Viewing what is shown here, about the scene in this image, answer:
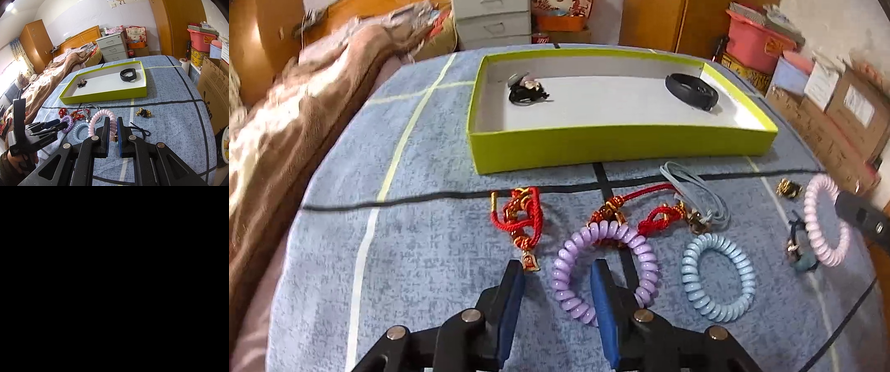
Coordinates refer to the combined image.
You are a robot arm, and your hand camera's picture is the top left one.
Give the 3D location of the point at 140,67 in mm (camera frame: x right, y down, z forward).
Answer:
(92, -92, 310)

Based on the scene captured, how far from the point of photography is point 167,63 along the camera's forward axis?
29.7 centimetres

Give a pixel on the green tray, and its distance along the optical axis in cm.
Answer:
(104,98), 23.5 cm

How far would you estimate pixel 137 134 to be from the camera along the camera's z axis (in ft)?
0.497

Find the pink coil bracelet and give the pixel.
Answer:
[103,116]

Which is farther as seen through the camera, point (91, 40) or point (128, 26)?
point (91, 40)

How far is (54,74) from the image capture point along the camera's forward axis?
38.51 inches

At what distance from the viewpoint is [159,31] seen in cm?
105.9

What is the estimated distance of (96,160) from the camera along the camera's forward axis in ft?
0.428

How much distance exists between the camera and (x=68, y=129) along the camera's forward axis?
0.195 m

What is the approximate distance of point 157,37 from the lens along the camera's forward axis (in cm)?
134.5

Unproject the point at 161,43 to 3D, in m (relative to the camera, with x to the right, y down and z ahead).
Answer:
(0.771, -0.812, 1.218)

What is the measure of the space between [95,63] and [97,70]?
38.20 inches

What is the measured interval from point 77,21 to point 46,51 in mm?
1104

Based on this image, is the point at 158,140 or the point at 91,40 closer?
the point at 158,140

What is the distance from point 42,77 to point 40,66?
38.35 inches

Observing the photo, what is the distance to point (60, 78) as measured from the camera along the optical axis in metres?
0.741

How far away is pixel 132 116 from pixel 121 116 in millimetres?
25

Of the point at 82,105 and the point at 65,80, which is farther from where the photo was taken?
the point at 65,80
